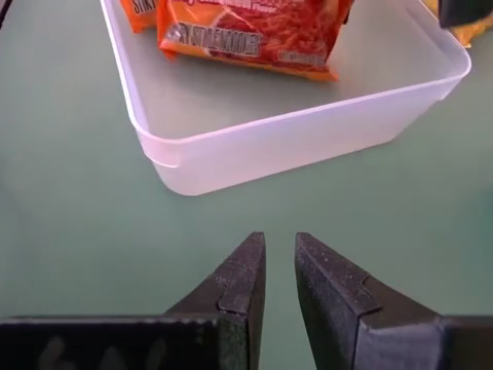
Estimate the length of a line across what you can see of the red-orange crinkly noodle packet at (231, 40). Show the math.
Physical span ≈ 12.2 cm
Endpoints: (158, 40), (335, 40)
Apparent span = 335 - 158 = 177 px
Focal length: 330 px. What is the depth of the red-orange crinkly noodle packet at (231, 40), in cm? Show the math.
Depth = focal length * physical span / apparent span = 330 * 12.2 / 177 = 22.7 cm
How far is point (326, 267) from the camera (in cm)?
7.8
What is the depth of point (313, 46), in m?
0.23
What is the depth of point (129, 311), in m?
0.16
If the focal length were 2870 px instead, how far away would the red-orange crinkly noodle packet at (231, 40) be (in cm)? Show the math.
Depth = focal length * physical span / apparent span = 2870 * 12.2 / 177 = 197.8 cm
